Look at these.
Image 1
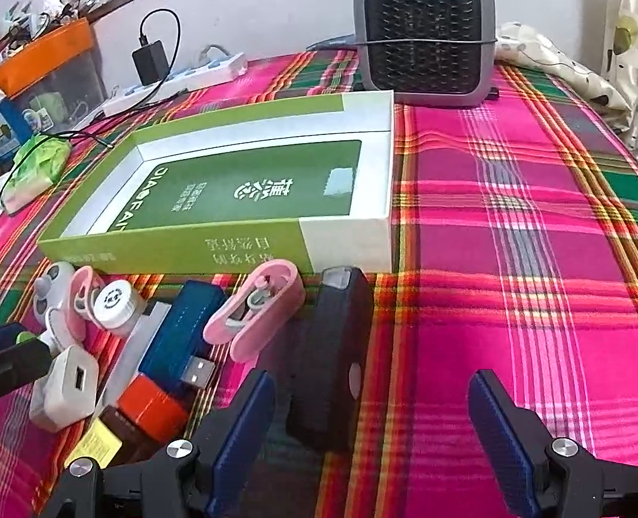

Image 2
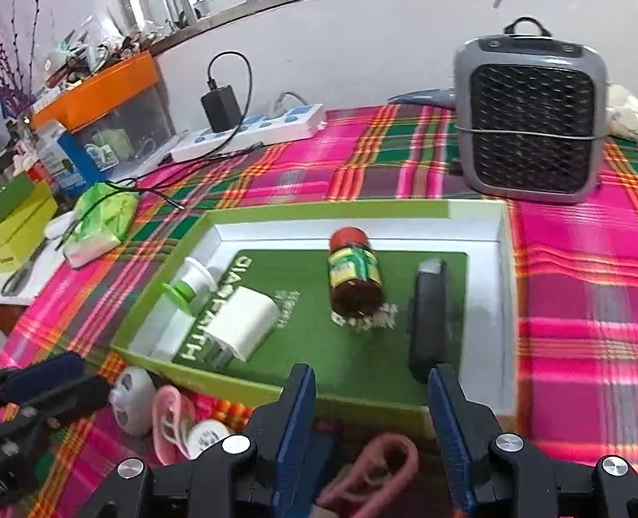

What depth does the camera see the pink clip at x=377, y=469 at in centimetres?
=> approx. 13.4 centimeters
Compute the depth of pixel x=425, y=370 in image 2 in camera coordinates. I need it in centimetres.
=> approx. 16.0 centimeters
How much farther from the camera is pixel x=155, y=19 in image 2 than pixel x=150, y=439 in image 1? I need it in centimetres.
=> 48.6 centimeters
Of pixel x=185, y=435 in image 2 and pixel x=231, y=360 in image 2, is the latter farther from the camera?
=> yep
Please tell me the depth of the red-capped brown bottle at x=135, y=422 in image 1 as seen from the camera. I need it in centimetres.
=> approx. 10.9 centimeters
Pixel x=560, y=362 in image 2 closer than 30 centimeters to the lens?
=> yep
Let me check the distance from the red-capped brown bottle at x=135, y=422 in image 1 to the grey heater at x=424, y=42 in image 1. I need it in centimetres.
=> approx. 30.5 centimeters
